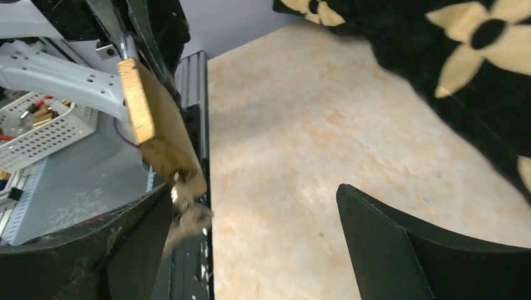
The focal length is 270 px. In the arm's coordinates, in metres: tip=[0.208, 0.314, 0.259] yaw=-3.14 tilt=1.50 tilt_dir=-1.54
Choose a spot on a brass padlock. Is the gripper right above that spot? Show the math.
Brass padlock: pixel (159, 128)
Spot straight below the gripper: (323, 276)
Error right in the image ≈ -0.025 m
Error up in the image ≈ 0.004 m
Image right, in the arm's axes = (cos(yaw), sin(yaw)) = (cos(-3.14), sin(-3.14)) = (-1.000, -0.002)
Image up, in the arm's axes = (-sin(yaw), cos(yaw)) = (0.002, -1.000)
Move = error right * image right + error up * image up = -0.025 * (-1.000, -0.002) + 0.004 * (0.002, -1.000) = (0.025, -0.004) m
New position = tip + move = (0.208, 0.314) + (0.025, -0.004) = (0.233, 0.310) m
Distance to move = sqrt(0.025^2 + (-0.004)^2) = 0.025 m
Lined up (within 0.02 m)? 0.025 >= 0.02, so no
